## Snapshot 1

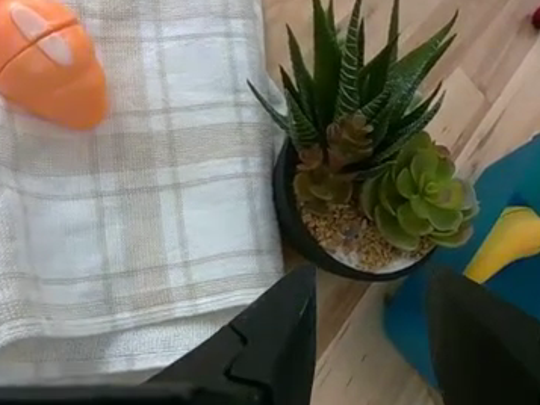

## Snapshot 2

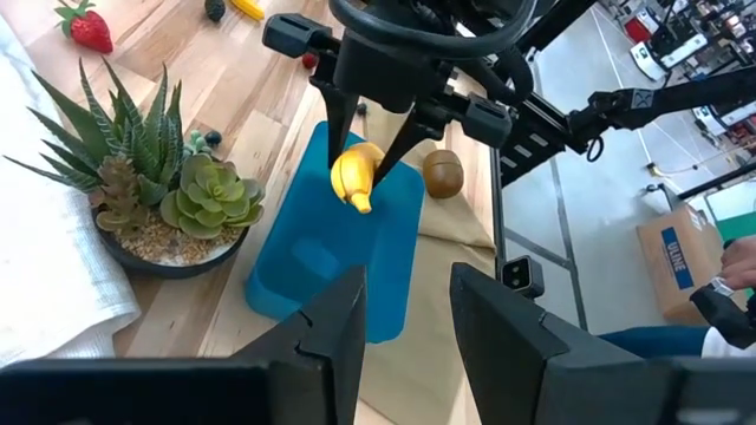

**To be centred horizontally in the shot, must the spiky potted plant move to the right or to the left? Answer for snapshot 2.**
right

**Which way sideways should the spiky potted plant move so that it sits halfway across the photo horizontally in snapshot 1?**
left

